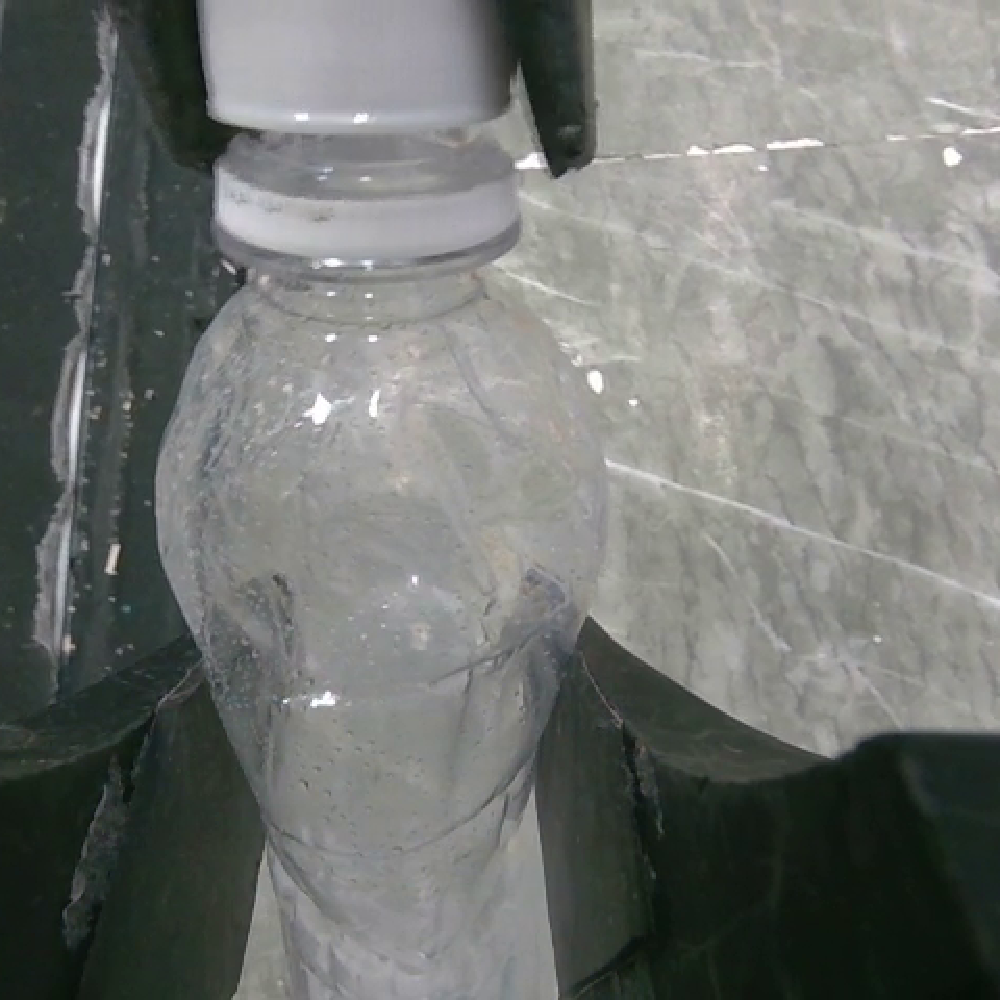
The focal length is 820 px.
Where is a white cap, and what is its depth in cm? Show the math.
Location: (323, 67)
Endpoints: (205, 66), (513, 66)
Span in pixels = 513 - 205 = 308 px
Actual span ≈ 2.7 cm
Distance = focal length × actual span / span in pixels = 820 × 2.7 / 308 = 7.2 cm
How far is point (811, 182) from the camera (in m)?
0.285
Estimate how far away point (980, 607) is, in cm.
25.5
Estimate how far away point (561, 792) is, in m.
0.101
